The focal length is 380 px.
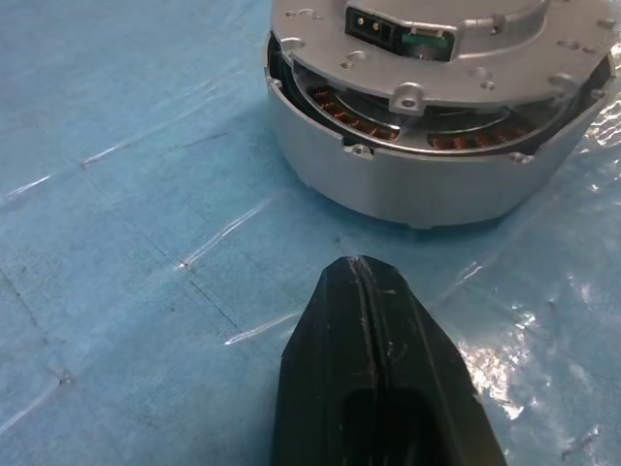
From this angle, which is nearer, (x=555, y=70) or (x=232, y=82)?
(x=555, y=70)

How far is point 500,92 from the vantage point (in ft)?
0.286

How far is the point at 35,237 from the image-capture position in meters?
0.117

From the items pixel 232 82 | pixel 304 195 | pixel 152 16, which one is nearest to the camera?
pixel 304 195

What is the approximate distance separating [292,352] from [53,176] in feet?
0.375

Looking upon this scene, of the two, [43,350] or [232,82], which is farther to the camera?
[232,82]

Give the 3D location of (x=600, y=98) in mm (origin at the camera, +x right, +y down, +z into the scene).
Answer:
(76, -36, 98)

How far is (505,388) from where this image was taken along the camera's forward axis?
89 mm

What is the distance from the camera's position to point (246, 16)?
0.189 m

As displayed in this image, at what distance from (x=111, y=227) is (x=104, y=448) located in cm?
6.2

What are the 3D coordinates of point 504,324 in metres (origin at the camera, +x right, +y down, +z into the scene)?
(0.050, 0.023, 0.099)

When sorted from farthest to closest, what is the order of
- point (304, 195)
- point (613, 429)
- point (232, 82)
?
point (232, 82) > point (304, 195) > point (613, 429)

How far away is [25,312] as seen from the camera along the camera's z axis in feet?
0.337

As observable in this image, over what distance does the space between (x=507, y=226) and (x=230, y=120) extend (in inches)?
4.04

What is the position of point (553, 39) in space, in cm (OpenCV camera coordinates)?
(6.2, -5.0, 9.5)

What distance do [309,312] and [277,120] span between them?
0.060 meters

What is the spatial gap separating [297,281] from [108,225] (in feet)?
0.206

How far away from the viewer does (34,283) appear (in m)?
0.108

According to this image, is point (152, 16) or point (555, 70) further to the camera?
point (152, 16)

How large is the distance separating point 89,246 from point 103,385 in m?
0.044

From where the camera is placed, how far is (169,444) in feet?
0.270

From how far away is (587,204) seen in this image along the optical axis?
0.120 meters

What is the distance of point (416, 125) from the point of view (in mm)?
97
